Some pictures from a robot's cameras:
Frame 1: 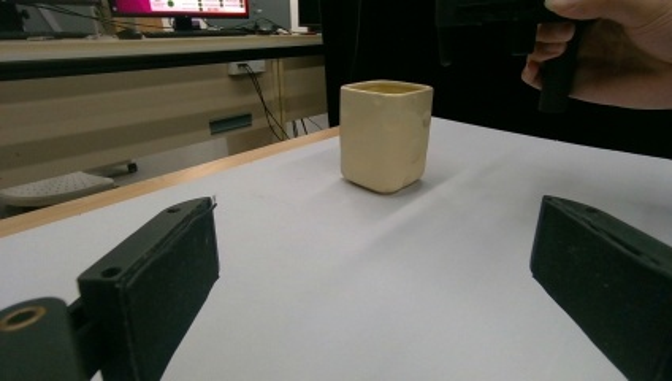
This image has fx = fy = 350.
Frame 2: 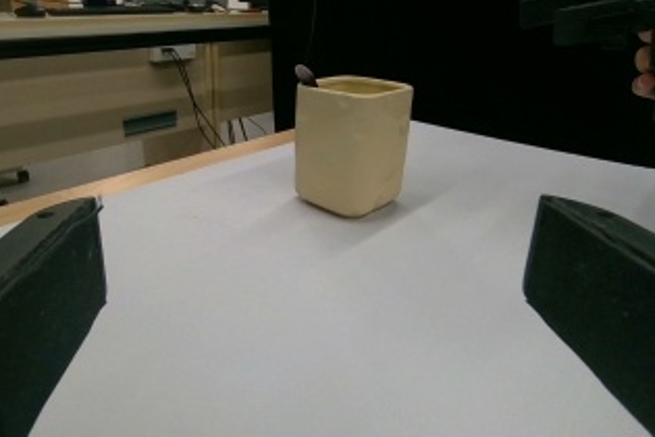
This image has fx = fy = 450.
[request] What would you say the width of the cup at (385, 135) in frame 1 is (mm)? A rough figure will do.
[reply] 98 millimeters.
